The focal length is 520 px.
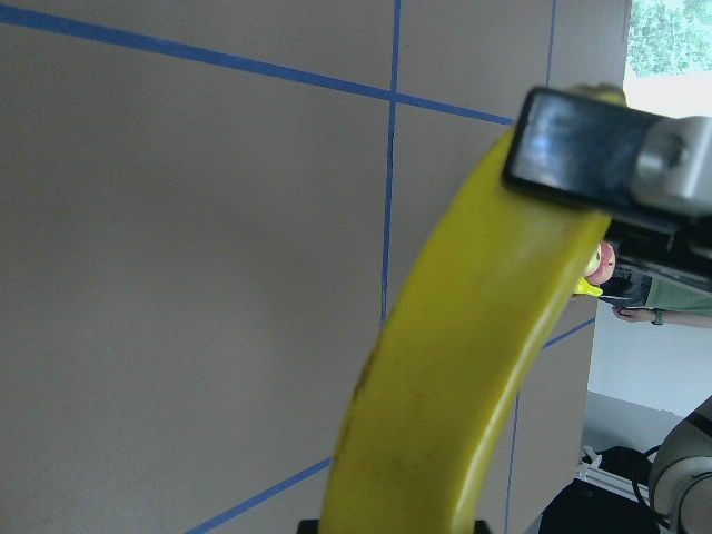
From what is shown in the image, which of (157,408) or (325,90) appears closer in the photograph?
(157,408)

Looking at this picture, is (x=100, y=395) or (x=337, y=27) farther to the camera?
(x=337, y=27)

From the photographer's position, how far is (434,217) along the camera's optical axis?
0.66 m

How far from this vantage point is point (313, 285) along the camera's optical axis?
515mm

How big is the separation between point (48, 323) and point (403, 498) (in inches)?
12.37

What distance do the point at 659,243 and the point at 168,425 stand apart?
0.39 metres

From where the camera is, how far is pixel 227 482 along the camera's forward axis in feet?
1.55

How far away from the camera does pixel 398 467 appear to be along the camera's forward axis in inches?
4.33

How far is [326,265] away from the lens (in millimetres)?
525

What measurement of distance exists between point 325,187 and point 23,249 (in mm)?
265

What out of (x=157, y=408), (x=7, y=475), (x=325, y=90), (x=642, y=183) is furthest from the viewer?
(x=325, y=90)

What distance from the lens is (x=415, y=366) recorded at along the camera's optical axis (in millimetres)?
112

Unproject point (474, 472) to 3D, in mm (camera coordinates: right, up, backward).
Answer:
(25, -42, -108)

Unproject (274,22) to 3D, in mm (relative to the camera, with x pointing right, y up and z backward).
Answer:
(-69, 208, -435)

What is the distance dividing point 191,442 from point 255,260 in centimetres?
16.3

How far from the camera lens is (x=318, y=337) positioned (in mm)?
532

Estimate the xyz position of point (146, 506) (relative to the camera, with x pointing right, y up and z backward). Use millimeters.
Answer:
(-168, -191, -413)

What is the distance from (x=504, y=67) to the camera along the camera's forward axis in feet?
2.40

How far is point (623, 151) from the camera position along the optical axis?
0.11m

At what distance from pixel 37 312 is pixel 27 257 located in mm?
36

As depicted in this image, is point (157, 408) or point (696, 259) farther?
point (157, 408)

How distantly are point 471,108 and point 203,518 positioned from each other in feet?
1.86

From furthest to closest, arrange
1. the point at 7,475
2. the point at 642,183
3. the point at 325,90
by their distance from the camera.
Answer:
the point at 325,90, the point at 7,475, the point at 642,183
